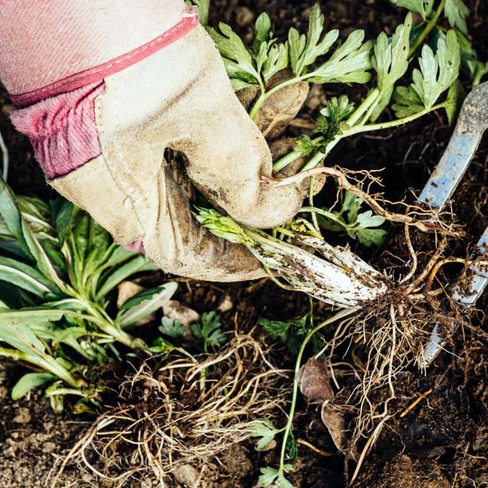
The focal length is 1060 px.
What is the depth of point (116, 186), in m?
0.417
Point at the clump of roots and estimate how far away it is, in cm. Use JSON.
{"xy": [179, 417], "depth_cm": 49.0}
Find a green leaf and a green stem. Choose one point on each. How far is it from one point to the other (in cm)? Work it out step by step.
Green leaf: at (430, 76), depth ~ 46.4 cm
Green stem: at (297, 382), depth ~ 49.1 cm
Difference across the image ~ 15.1 cm
Depth difference = 49.1 - 46.4 = 2.7 cm
Straight-line distance = sqrt(difference across the image**2 + depth difference**2) = sqrt(15.1**2 + 2.7**2) = 15.3 cm
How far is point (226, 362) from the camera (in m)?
0.511
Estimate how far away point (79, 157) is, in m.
0.405
